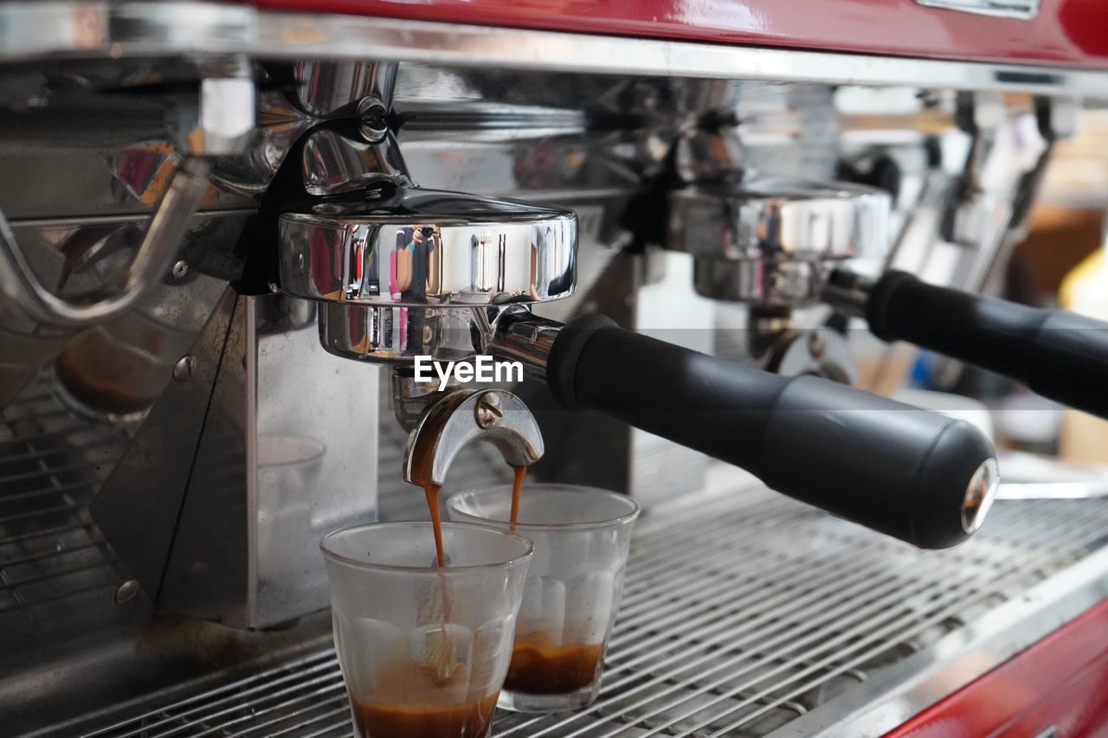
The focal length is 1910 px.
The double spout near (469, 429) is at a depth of 22.9 inches.
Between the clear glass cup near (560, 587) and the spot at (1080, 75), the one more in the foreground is the clear glass cup near (560, 587).
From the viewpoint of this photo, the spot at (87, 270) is 22.0 inches away.
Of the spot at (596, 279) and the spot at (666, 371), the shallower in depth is the spot at (666, 371).
